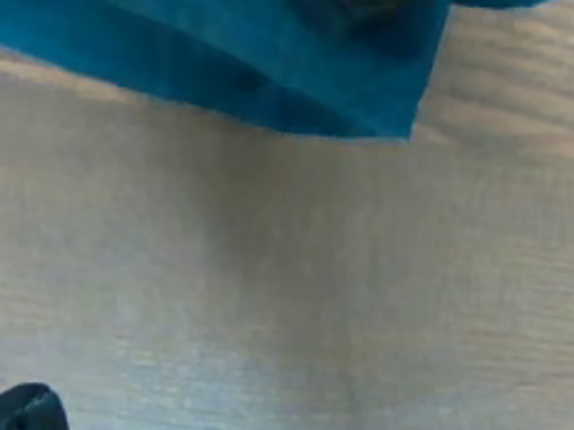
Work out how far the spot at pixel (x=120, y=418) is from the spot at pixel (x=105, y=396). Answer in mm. About 10mm.
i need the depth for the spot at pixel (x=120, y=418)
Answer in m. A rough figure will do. About 0.33m.
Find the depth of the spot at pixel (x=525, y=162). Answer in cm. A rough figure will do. About 35cm.
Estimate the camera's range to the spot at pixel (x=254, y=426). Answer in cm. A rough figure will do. About 33cm.
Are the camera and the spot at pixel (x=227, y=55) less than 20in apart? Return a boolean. True
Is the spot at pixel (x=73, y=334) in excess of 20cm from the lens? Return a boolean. True
